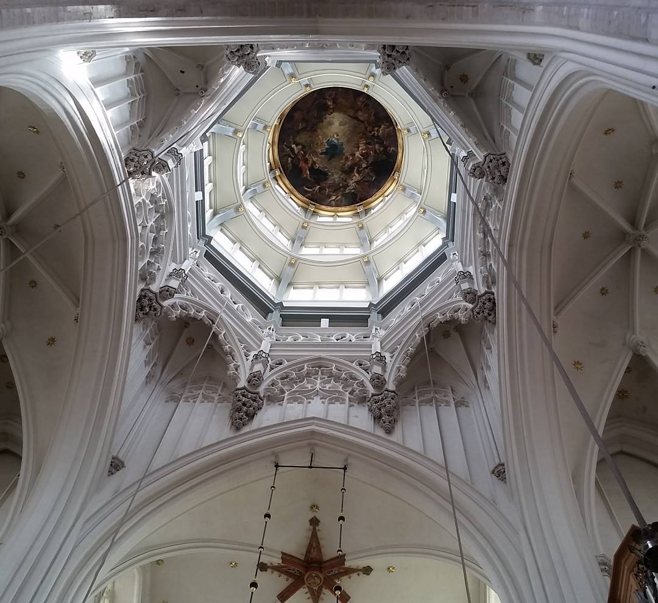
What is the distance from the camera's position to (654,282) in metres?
9.41

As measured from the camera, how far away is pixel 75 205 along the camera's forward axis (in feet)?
30.8

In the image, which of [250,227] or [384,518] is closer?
[384,518]

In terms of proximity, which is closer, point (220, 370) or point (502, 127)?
point (502, 127)

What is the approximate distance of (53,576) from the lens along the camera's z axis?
24.3ft

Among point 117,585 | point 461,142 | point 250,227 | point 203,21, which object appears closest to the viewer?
point 203,21

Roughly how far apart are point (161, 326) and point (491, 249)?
7.53 metres

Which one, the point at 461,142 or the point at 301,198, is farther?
the point at 301,198

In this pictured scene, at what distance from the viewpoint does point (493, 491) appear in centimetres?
852

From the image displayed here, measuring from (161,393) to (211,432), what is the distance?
6.90 feet

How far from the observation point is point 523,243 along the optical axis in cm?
895

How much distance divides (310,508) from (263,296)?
248 inches

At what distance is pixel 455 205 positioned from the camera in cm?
1327

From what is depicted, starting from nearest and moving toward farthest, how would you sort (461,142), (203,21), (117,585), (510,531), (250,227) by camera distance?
(203,21)
(510,531)
(461,142)
(117,585)
(250,227)

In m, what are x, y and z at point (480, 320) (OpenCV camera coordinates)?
(2.98, 0.37, 10.20)

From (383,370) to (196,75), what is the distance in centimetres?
740

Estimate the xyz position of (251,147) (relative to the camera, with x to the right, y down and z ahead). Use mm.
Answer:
(-2731, -5461, 18344)

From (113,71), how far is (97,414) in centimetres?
605

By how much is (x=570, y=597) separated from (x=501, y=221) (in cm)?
584

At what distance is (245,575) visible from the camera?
11.5m

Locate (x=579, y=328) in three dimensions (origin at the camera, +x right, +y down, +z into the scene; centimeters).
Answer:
(468, 51, 966)

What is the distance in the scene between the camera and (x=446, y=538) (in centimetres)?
905

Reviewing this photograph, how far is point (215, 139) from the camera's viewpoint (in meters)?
16.2
